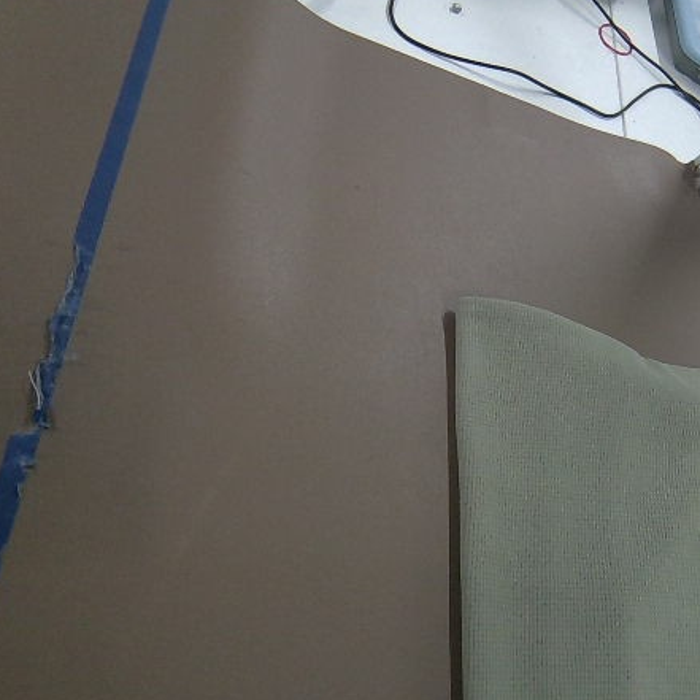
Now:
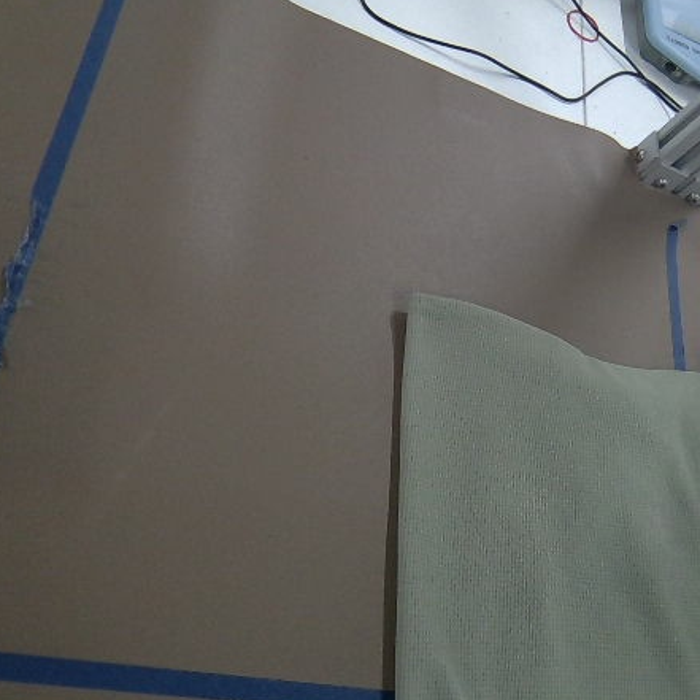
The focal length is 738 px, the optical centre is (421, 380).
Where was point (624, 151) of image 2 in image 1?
[680, 166]
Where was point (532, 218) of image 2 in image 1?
[593, 240]
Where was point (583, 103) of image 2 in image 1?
[621, 118]
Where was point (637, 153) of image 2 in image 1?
[695, 167]
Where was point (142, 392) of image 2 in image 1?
[200, 450]
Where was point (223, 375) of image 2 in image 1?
[285, 426]
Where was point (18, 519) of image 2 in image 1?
[73, 600]
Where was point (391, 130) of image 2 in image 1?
[442, 154]
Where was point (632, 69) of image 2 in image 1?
[668, 81]
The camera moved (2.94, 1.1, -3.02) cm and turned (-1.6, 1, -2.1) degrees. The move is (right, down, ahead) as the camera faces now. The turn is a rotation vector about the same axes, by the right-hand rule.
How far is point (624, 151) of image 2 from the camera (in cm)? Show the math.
In image 1: (680, 166)
Lens distortion: small
With the camera's turn undone = (680, 166) rotated by (1.6, -1, 2.1) degrees = (676, 154)
Shift in x = 676 - 624 = 52 px
Pixels from centre = 676 - 421 = 255 px
Depth = (focal length * move right - pixels from centre * move ahead) / shift = (738 * 2.94 - 255 * (-3.02)) / 52 = (2169.72 - (-770.1)) / 52 = 2939.82 / 52 = 56.5 cm
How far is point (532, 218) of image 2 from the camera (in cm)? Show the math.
In image 1: (593, 240)
Lens distortion: small
With the camera's turn undone = (593, 240) rotated by (1.6, -1, 2.1) degrees = (586, 225)
Shift in x = 586 - 532 = 54 px
Pixels from centre = 586 - 421 = 165 px
Depth = (focal length * move right - pixels from centre * move ahead) / shift = (738 * 2.94 - 165 * (-3.02)) / 54 = (2169.72 - (-498.3)) / 54 = 2668.02 / 54 = 49.4 cm
